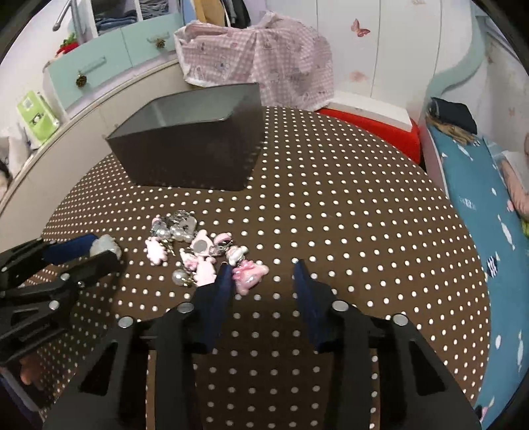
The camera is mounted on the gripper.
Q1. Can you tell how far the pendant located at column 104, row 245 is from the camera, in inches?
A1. Approximately 5.5 inches.

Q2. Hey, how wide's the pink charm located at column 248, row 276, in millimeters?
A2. Around 22 millimeters, I'd say.

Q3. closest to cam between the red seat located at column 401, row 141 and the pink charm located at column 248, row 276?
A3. Pretty sure it's the pink charm.

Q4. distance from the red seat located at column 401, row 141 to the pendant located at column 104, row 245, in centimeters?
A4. ~130.3 centimeters

